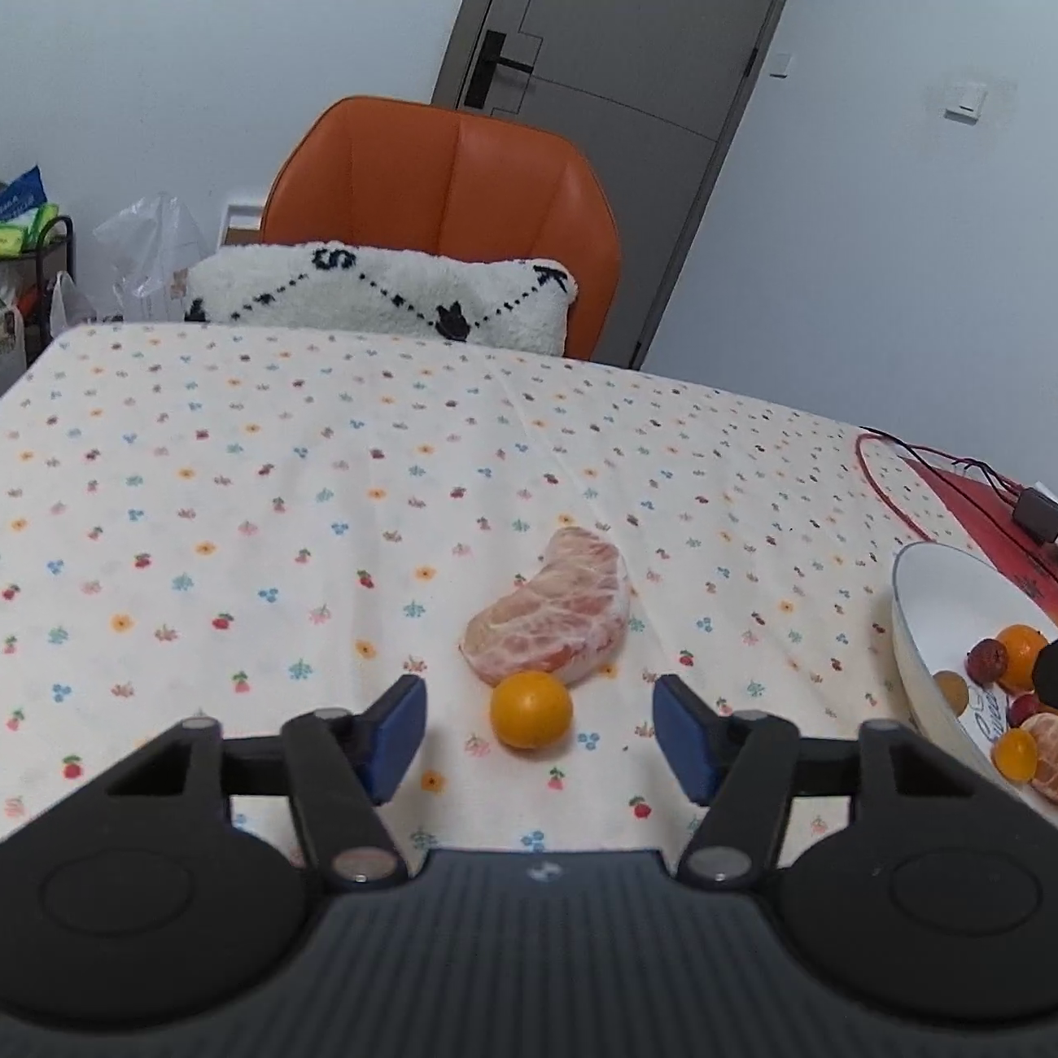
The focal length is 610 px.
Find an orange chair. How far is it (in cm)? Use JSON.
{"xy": [445, 204], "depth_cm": 72.2}
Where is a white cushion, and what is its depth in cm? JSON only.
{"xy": [380, 298], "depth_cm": 61.6}
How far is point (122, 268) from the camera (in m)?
1.123
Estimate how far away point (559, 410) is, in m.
0.369
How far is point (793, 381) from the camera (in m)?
1.326
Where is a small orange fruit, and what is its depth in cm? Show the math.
Position in the image: (532, 709)
Edge pixels: (489, 711), (573, 711)
Apparent size = 573 - 489 = 84 px
Actual size ≈ 2.5 cm
Depth = focal length × actual size / apparent size = 610 × 2.5 / 84 = 18.2 cm
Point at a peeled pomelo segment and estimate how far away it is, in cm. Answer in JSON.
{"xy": [553, 621], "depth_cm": 20.6}
